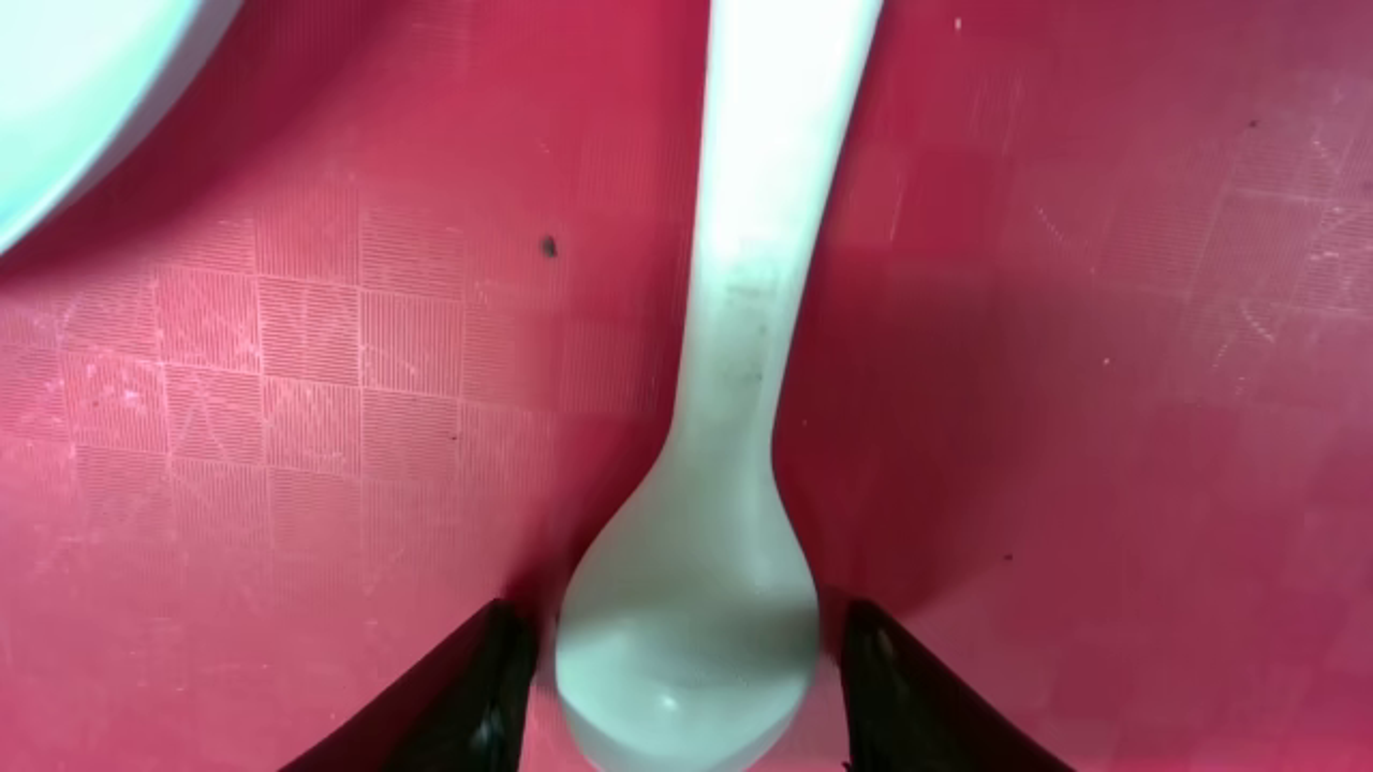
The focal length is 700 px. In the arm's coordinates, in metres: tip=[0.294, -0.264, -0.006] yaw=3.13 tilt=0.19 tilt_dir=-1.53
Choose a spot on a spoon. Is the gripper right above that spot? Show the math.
Spoon: pixel (689, 625)
Going straight down, the gripper lands at: (680, 634)
Gap right in the picture ≈ 0.001 m
Gap up in the picture ≈ 0.005 m
Picture right, in the arm's axes = (cos(yaw), sin(yaw)) = (cos(3.13), sin(3.13)) = (-1.000, 0.012)
Picture up, in the arm's axes = (-sin(yaw), cos(yaw)) = (-0.012, -1.000)
Move = gap right · picture right + gap up · picture up = 0.001 · (-1.000, 0.012) + 0.005 · (-0.012, -1.000) = (-0.001, -0.005) m
Goal = tip + move = (0.294, -0.264) + (-0.001, -0.005) = (0.293, -0.269) m
Length of the move = √((-0.001)² + (-0.005)²) = 0.005 m
Lined up (within 0.02 m)? 0.005 < 0.02, so yes
